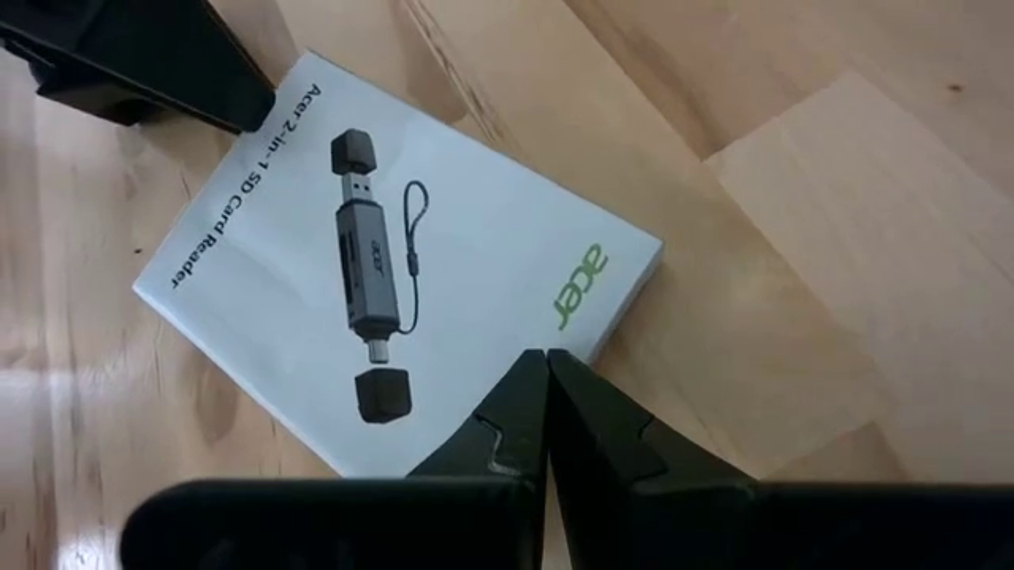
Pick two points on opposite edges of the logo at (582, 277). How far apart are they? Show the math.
True span ≈ 1.6 cm
Edges: (559, 315), (601, 249)
Span in the image = sqrt((601 - 559)^2 + (315 - 249)^2) = 78 px
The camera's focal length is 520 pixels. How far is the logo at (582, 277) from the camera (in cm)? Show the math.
Depth = focal length * true span / span in the image = 520 * 1.6 / 78 = 10.7 cm
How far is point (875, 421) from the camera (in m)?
0.086
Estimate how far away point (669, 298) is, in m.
0.112
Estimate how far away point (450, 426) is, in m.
0.113
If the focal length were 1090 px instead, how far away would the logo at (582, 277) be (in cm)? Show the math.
Depth = focal length * true span / span in the image = 1090 * 1.6 / 78 = 22.4 cm
